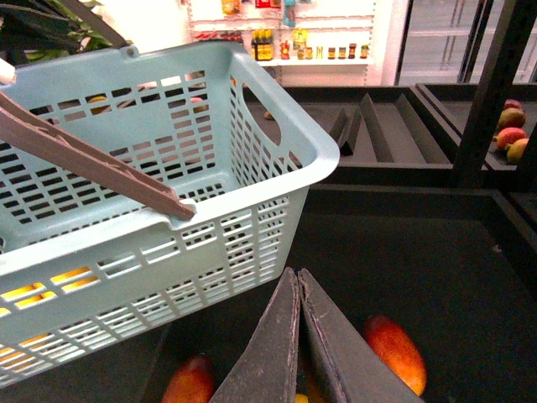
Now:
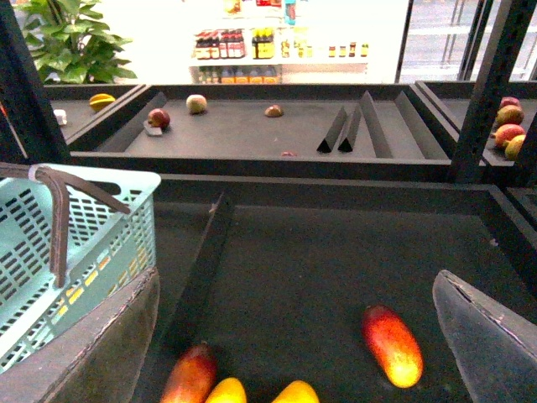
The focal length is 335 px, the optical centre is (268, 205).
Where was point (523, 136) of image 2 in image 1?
[525, 140]
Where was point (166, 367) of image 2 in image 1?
[163, 380]
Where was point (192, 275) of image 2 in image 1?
hidden
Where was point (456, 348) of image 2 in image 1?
on the gripper
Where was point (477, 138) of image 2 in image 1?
[480, 143]
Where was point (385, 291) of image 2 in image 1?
[387, 300]
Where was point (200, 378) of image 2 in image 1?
[198, 392]
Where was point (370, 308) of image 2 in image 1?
[371, 318]
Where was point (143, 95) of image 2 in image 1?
hidden
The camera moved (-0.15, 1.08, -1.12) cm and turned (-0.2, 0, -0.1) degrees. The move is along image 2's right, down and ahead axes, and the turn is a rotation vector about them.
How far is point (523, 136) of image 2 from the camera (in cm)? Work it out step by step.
In image 1: (525, 140)
Lens distortion: small
With the camera's turn undone = (525, 140) rotated by (0.2, 0, 0.1) degrees = (525, 139)
Shift in y = 139 - 136 = 3 px, too small to triangulate
Estimated depth: about 97.4 cm
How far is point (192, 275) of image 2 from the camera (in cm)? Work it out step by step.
In image 1: hidden, so can't triangulate
Estimated depth: about 59.6 cm
